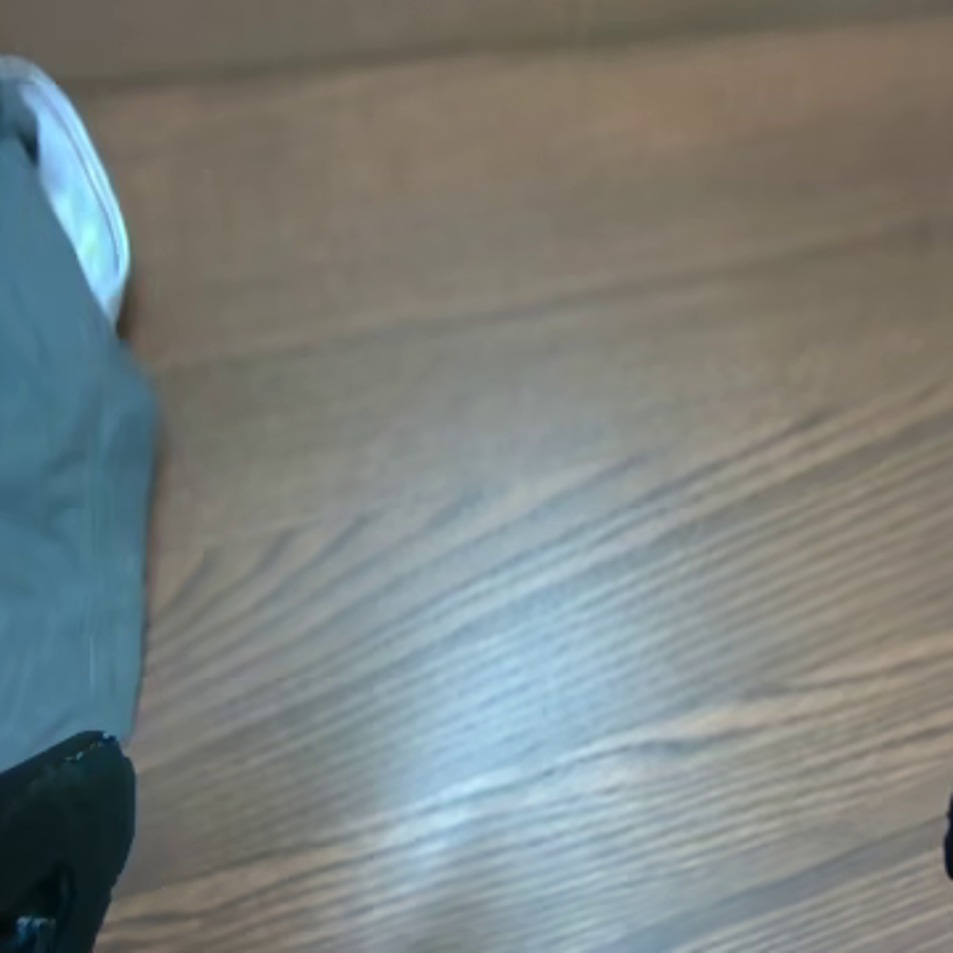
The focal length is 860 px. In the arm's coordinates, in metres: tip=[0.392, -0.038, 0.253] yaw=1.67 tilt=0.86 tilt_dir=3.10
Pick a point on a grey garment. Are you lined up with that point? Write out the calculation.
Grey garment: at (3, 398)
Going straight down, the gripper lands at: (424, 820)
Error right in the image ≈ -0.153 m
Error up in the image ≈ 0.128 m
Image right, in the arm's axes = (cos(yaw), sin(yaw)) = (cos(1.67), sin(1.67)) = (-0.099, 0.995)
Image up, in the arm's axes = (-sin(yaw), cos(yaw)) = (-0.995, -0.099)
Move = error right * image right + error up * image up = -0.153 * (-0.099, 0.995) + 0.128 * (-0.995, -0.099) = (-0.112, -0.165) m
Target = tip + move = (0.392, -0.038) + (-0.112, -0.165) = (0.280, -0.203) m
Length of the move = sqrt((-0.112)^2 + (-0.165)^2) = 0.199 m
Lined up (within 0.02 m)? 0.199 >= 0.02, so no
